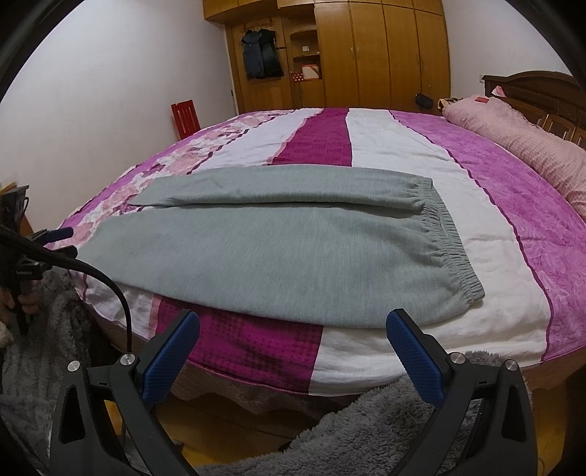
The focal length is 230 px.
Between the point at x=264, y=271 and the point at x=127, y=154, what's the distance?
1) 120.4 centimeters
2) 202.3 centimeters
2

Along the viewing direction, how far away is the point at x=127, y=154?
1) 32.5 centimeters
2) 143.8 centimeters
3) 68.3 centimeters
4) 15.4 centimeters
2

Work out how far the point at x=378, y=420 is from the camera's viewpoint.
1) 8.6 centimeters
2) 12.1 centimeters
2

